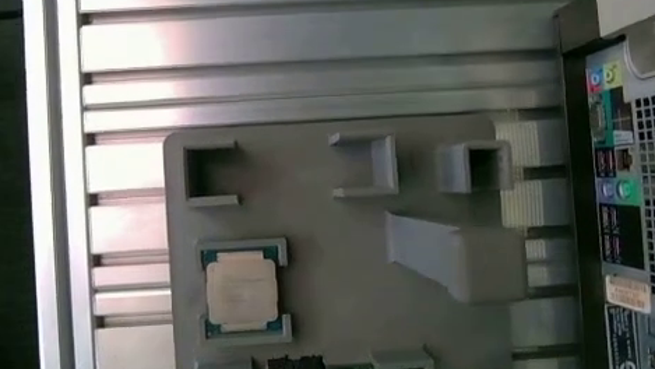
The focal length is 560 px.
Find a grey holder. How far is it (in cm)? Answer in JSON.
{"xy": [476, 263], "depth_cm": 22.0}
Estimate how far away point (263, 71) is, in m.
0.369
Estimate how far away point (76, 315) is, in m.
0.360
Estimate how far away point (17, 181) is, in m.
1.185
